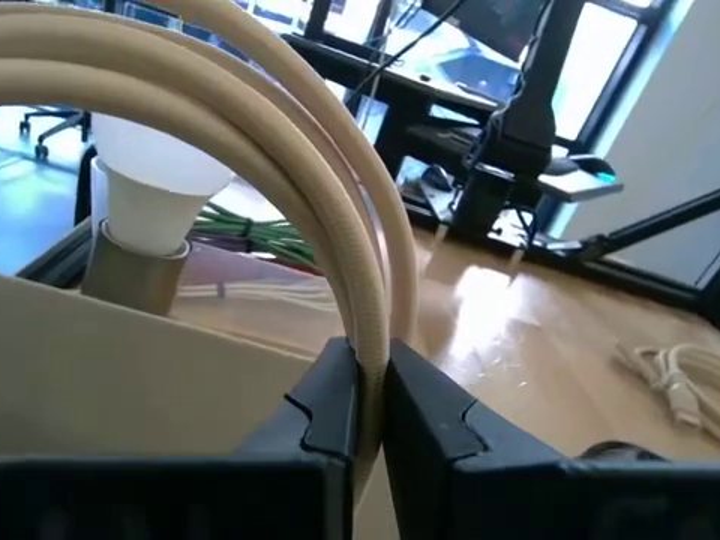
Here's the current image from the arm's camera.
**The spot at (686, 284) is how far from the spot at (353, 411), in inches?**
32.6 inches

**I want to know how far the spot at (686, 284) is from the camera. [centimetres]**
75.1 centimetres

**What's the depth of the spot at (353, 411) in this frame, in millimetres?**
73 millimetres

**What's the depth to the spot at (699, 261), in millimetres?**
3597 millimetres

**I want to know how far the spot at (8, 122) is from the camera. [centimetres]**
274.2 centimetres

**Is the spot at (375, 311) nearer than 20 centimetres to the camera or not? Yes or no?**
yes

